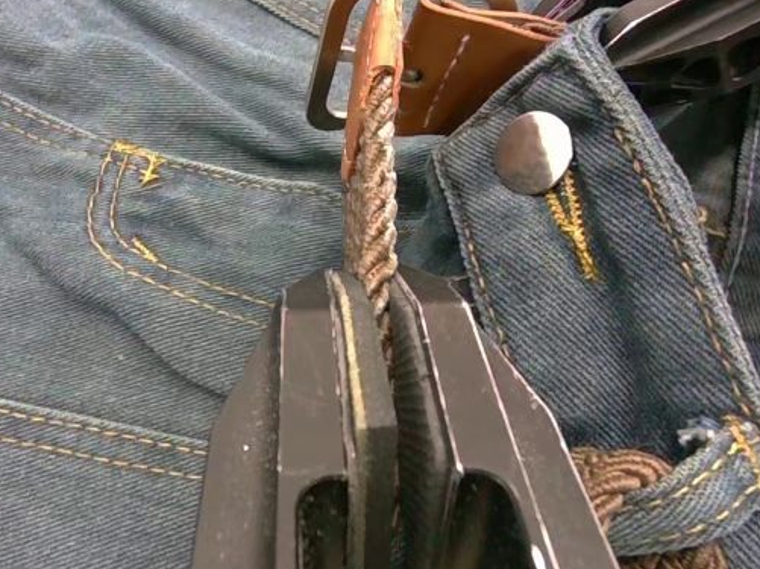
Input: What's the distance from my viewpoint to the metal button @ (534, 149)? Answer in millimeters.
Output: It's about 114 millimeters away.
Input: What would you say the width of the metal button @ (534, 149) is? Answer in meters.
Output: Probably around 0.016 meters.
